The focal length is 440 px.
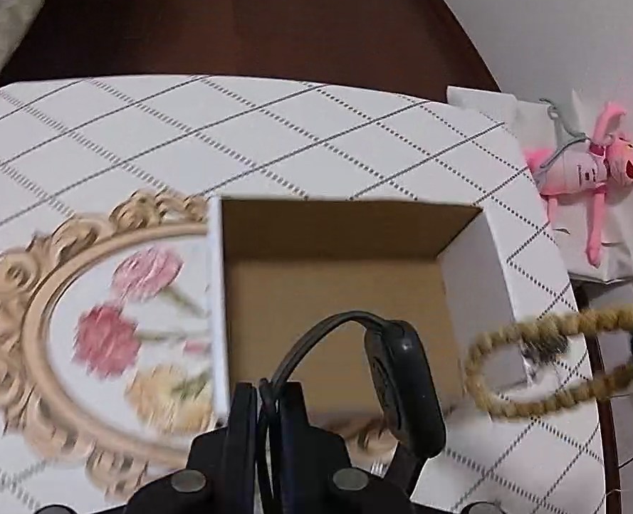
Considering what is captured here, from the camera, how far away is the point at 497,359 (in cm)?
25.5

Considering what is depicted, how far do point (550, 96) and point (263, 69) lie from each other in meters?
0.72

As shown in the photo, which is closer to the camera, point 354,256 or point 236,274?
point 236,274

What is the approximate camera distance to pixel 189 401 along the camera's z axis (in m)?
0.24

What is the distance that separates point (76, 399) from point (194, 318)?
9.1 centimetres

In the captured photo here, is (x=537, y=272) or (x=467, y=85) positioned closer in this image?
(x=537, y=272)

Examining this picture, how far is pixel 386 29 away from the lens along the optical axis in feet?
4.13

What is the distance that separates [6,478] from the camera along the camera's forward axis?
0.19 metres

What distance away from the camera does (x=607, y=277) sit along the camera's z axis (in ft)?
2.44

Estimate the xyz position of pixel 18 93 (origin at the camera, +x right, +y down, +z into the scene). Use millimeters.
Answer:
(-266, -156, 311)

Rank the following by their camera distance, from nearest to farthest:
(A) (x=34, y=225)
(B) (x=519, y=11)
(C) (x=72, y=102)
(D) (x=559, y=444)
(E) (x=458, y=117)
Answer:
(A) (x=34, y=225)
(D) (x=559, y=444)
(C) (x=72, y=102)
(E) (x=458, y=117)
(B) (x=519, y=11)

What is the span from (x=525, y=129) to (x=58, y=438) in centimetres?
95.1

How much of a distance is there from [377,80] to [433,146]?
2.720 ft

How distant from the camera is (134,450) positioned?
22.0 centimetres

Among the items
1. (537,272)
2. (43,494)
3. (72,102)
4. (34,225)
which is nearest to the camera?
(43,494)

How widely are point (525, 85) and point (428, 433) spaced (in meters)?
1.17

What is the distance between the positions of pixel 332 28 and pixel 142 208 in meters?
1.12

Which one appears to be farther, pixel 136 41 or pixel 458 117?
pixel 136 41

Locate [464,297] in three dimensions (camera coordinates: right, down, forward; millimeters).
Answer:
(104, 27, 294)

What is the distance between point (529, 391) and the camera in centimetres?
30.3

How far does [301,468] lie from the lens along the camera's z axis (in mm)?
87

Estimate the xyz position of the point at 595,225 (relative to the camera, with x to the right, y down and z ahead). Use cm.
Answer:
(55.4, -6.9, 73.5)

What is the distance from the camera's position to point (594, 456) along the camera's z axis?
11.45 inches
